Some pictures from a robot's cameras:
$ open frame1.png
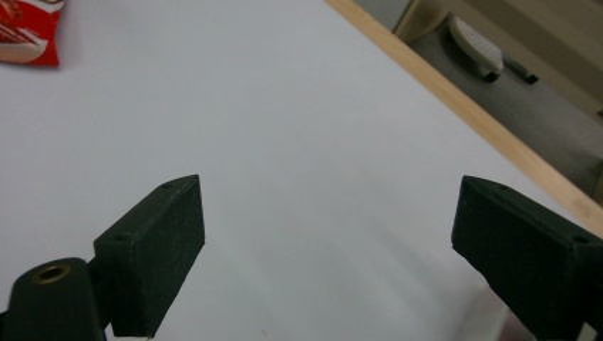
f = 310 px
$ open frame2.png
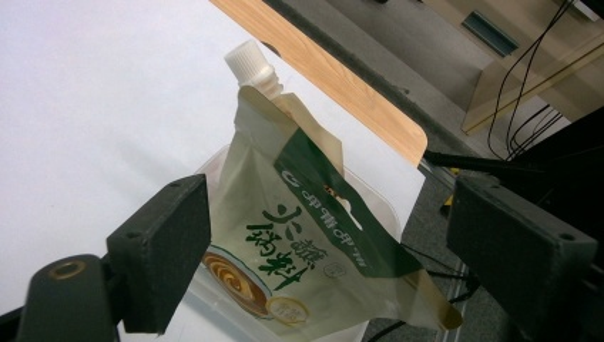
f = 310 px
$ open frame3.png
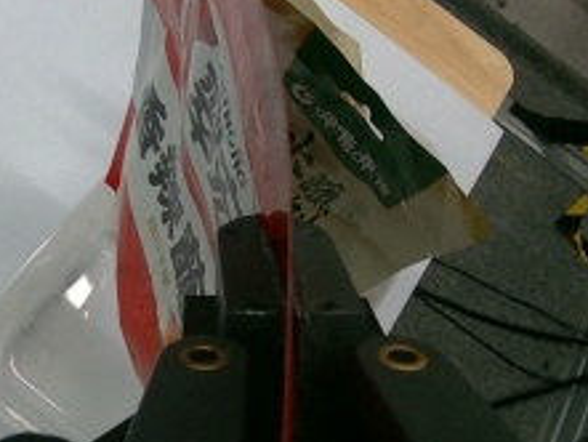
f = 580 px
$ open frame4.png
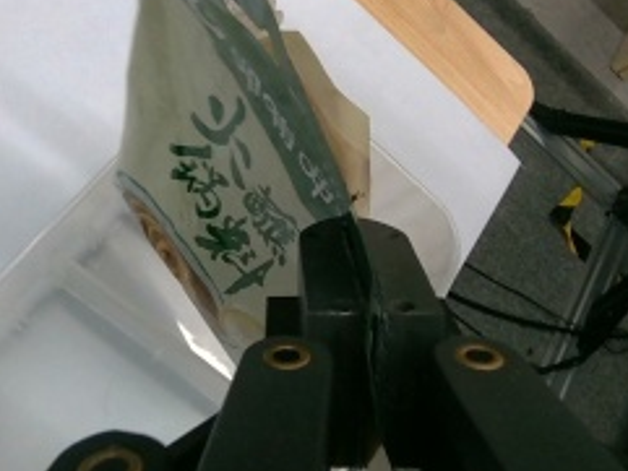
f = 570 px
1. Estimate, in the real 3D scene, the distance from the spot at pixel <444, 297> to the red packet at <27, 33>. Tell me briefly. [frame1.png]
Approximately 0.39 m.
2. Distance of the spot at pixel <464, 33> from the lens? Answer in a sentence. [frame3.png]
The depth is 0.53 m.
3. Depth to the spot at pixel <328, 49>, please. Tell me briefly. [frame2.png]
Roughly 1.38 m.
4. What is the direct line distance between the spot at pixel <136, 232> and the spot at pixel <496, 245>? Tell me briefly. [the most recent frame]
1.02 m or so.
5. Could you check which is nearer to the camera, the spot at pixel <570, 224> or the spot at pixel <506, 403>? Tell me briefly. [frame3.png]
The spot at pixel <506, 403>, by the look of it.
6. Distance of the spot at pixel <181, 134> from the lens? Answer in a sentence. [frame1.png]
The camera is 0.26 m from the spot at pixel <181, 134>.
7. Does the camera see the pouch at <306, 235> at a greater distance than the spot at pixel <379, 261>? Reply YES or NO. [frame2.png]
YES.
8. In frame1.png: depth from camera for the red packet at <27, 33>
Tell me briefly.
0.24 m, roughly.
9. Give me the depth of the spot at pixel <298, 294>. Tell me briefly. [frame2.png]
Close to 0.19 m.
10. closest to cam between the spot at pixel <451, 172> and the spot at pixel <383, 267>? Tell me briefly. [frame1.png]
Closer: the spot at pixel <383, 267>
